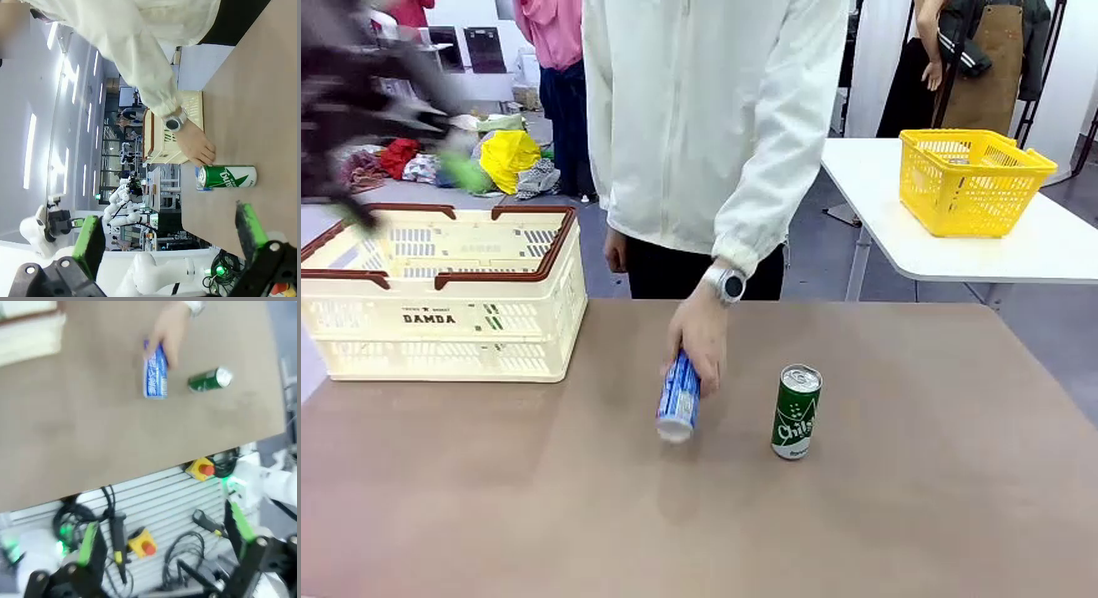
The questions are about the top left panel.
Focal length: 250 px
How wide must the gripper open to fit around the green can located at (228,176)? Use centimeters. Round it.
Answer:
It measures about 5 centimeters.
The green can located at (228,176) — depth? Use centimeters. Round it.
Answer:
The camera is 56 centimeters from the green can located at (228,176).
